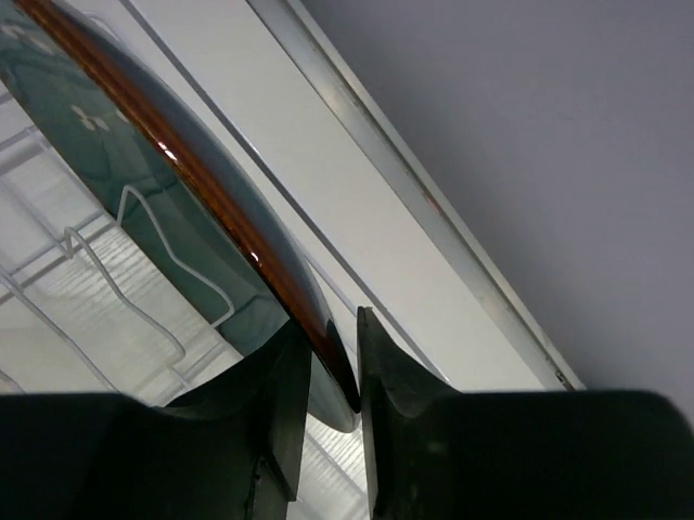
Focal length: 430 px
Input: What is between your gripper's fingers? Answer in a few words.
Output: The edge of a brown-rimmed plate or dish.
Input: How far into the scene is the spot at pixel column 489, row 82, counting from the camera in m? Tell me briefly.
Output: The depth is 0.28 meters.
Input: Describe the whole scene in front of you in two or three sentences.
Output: My two dark gripper fingers are at the bottom of the view, on either side of the edge of a glossy, greenish-grey dish with a brown rim. The dish is at a white wire rack, with a white panel and a metal strip beside it. A plain greyish-purple surface fills the upper right.
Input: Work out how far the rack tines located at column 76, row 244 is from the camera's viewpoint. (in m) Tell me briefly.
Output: 0.27 meters or so.
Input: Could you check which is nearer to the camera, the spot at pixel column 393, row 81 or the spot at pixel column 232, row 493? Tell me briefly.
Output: The closer one is the spot at pixel column 232, row 493.
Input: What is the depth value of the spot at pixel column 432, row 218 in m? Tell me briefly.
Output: I'd estimate 0.37 meters.
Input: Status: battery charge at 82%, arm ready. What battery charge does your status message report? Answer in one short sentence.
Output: The battery charge is at 82%.
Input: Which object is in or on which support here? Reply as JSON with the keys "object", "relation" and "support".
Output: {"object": "dish", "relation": "in", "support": "white wire rack"}
